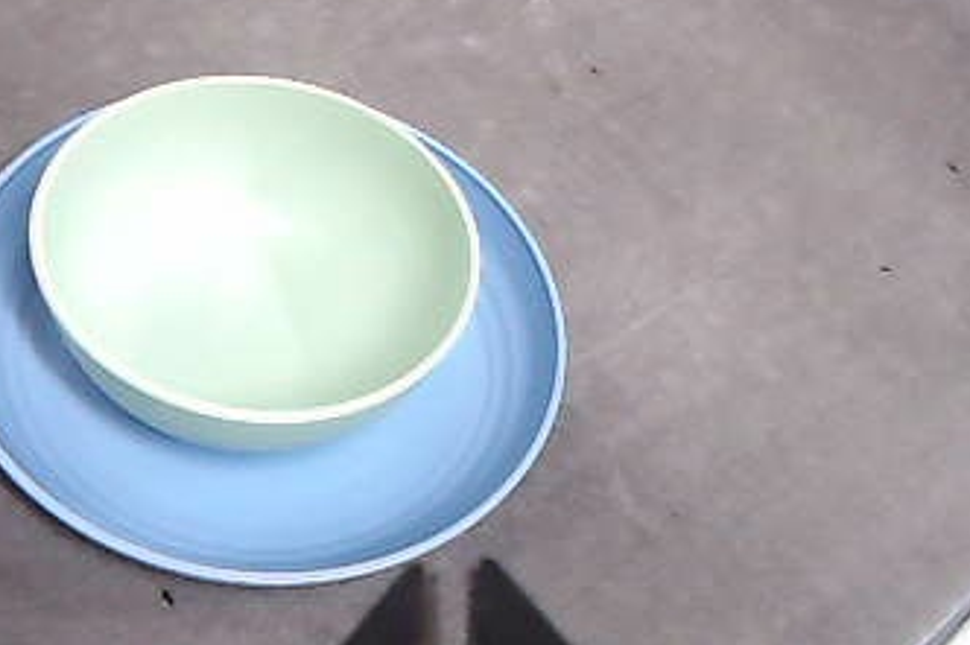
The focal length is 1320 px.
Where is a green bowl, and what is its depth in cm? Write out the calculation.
Location: (252, 252)
Opposite edges: (69, 347), (437, 162)
Size in pixels = sqrt((437 - 69)^2 + (347 - 162)^2) = 412 px
Physical size ≈ 13.4 cm
Depth = focal length * physical size / size in pixels = 1320 * 13.4 / 412 = 42.9 cm
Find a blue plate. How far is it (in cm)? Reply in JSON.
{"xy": [357, 503], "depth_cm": 41.4}
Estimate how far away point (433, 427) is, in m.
0.43
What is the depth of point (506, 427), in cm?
43.5
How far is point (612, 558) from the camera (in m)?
0.43
